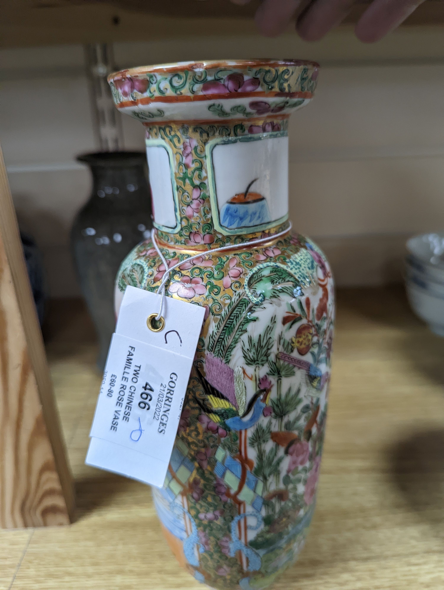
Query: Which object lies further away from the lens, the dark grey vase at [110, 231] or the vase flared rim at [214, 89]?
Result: dark grey vase
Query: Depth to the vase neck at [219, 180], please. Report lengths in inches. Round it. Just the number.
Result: 12
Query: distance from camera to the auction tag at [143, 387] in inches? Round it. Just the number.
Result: 13
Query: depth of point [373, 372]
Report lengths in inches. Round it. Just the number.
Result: 22
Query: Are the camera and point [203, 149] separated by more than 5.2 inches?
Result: yes
